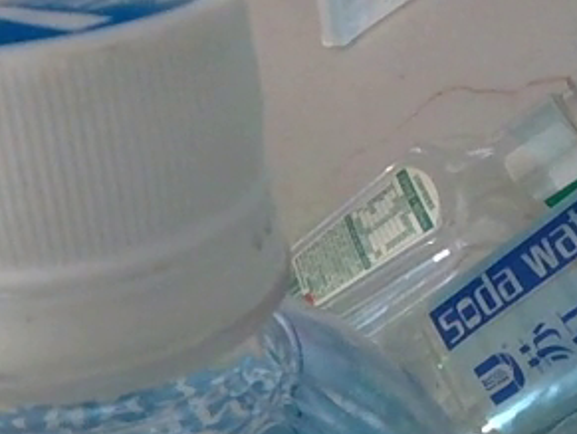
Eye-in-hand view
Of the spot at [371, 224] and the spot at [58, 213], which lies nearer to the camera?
spot at [58, 213]
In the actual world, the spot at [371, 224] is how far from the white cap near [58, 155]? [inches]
10.1
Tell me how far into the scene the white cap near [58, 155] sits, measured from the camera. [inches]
2.0
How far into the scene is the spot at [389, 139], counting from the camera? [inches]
15.4
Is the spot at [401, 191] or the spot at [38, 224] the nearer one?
spot at [38, 224]
